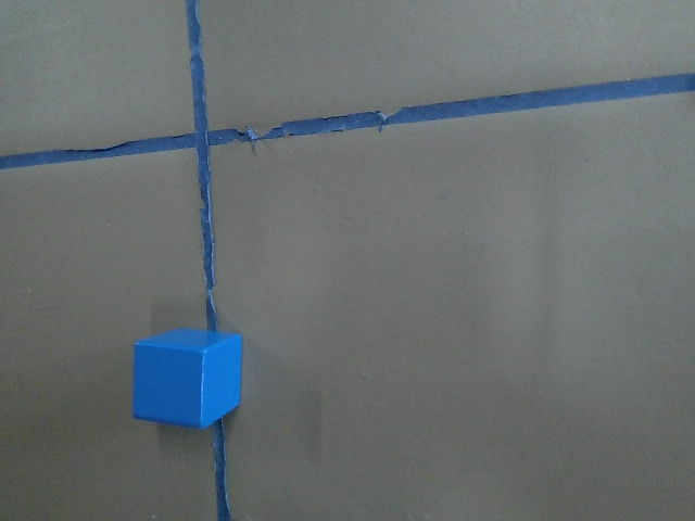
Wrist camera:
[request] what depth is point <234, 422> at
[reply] Somewhere near 13.7 in.
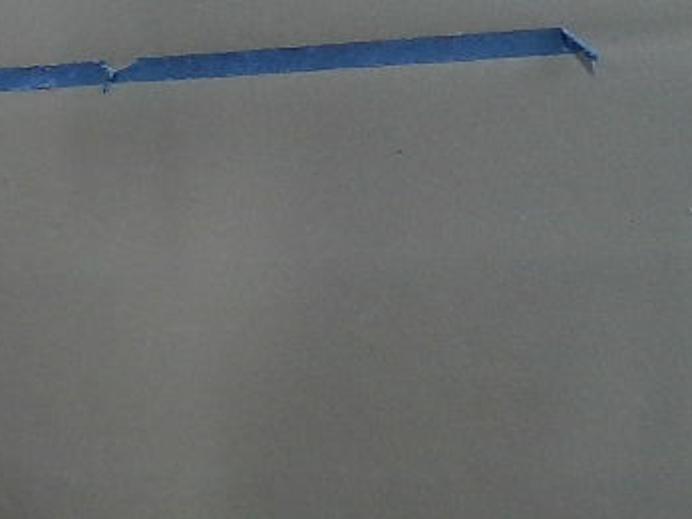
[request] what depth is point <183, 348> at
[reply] Somewhere near 14.3 in.
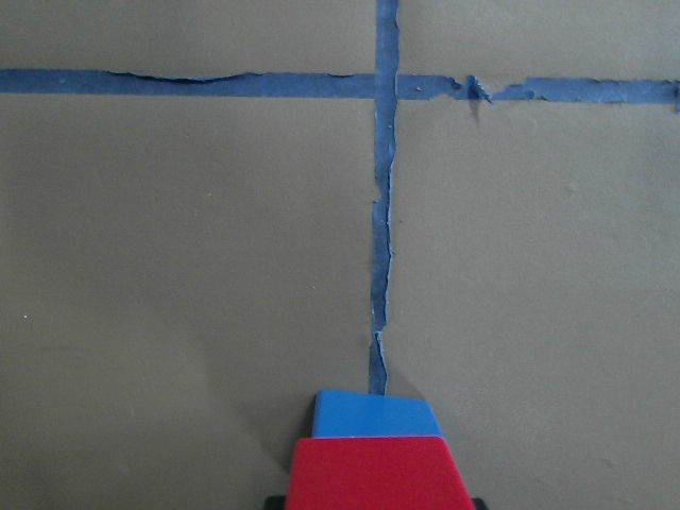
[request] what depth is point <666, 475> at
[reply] Somewhere near 8.9 in.
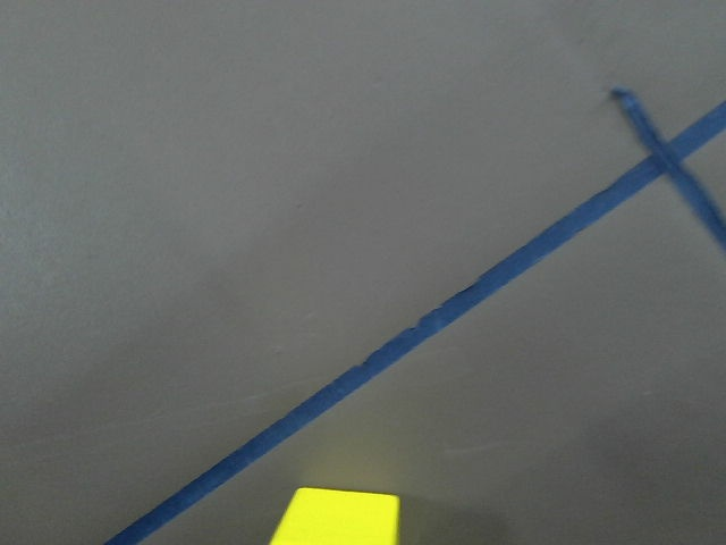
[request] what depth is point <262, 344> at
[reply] Somewhere near 10.1 in.
